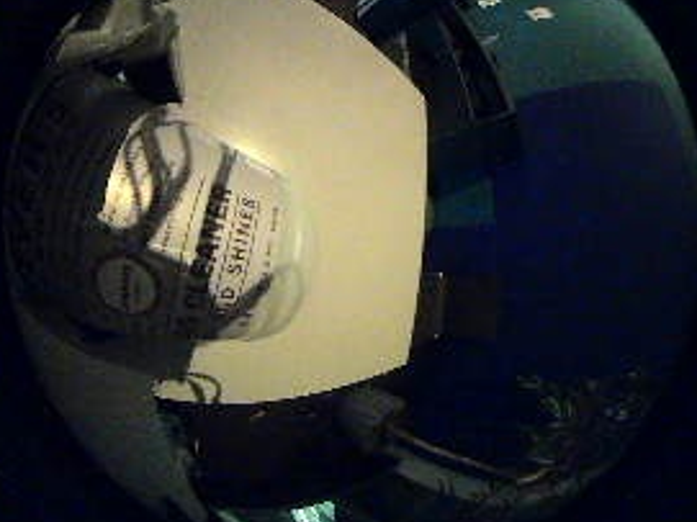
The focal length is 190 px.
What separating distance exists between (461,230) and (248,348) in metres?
1.461

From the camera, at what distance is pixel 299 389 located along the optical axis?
0.901ft

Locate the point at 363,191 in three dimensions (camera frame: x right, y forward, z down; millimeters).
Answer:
(29, 342, -129)

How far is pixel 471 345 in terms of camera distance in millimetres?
1195

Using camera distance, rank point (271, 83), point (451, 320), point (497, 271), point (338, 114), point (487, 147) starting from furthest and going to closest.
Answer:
point (451, 320)
point (497, 271)
point (487, 147)
point (338, 114)
point (271, 83)

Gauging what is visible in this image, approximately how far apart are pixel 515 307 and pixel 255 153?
4.796 feet

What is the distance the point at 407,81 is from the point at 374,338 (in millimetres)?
782

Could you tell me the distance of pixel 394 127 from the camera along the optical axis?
1.320ft

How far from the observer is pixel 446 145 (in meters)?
0.858

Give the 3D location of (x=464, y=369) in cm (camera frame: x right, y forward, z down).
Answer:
(83.9, 122.6, 84.8)

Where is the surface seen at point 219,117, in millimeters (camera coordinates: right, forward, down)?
(-183, 185, -187)

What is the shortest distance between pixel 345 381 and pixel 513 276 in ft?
4.003

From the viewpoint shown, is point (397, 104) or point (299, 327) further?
point (397, 104)

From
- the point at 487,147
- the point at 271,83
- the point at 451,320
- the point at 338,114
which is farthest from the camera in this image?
the point at 451,320

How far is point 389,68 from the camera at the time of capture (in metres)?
0.404

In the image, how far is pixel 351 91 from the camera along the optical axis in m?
0.316

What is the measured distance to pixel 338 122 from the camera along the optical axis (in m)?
0.301

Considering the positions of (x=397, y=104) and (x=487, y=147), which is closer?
(x=397, y=104)

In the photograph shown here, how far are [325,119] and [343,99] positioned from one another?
0.278 ft

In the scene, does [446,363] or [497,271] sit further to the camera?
[446,363]

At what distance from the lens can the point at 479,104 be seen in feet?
2.802

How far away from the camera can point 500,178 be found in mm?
975

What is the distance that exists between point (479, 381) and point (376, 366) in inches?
52.82
